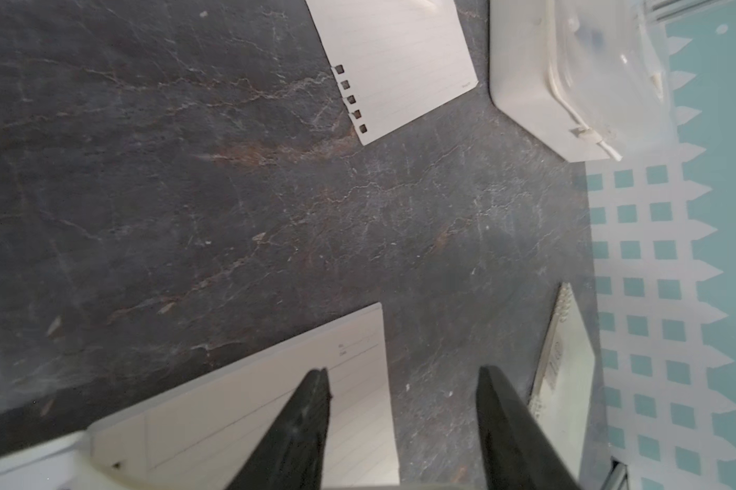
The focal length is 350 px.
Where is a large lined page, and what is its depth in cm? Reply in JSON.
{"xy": [180, 441], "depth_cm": 14.5}
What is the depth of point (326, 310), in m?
0.203
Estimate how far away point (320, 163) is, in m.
0.210
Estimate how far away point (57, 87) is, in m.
0.129
